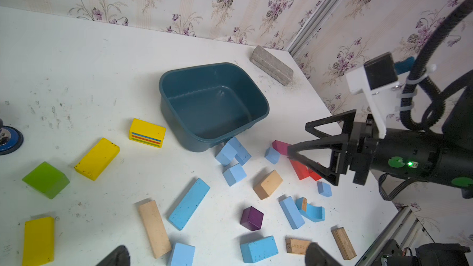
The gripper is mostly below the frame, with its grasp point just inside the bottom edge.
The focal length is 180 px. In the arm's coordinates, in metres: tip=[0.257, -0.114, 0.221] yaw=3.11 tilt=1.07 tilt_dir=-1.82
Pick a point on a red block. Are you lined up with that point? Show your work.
Red block: at (298, 169)
Going straight down, the gripper lands at: (164, 264)
Error right in the picture ≈ 0.307 m
Error up in the picture ≈ 0.201 m
Picture right, in the arm's axes = (cos(yaw), sin(yaw)) = (cos(3.11), sin(3.11)) = (-1.000, 0.032)
Picture up, in the arm's axes = (-sin(yaw), cos(yaw)) = (-0.032, -1.000)
Move = error right × picture right + error up × picture up = 0.307 × (-1.000, 0.032) + 0.201 × (-0.032, -1.000) = (-0.313, -0.191) m
Target = tip + move = (0.257, -0.114) + (-0.313, -0.191) = (-0.056, -0.305) m
Length of the move = √((-0.313)² + (-0.191)²) = 0.367 m
Lined up (within 0.02 m)? 0.367 ≥ 0.02, so no
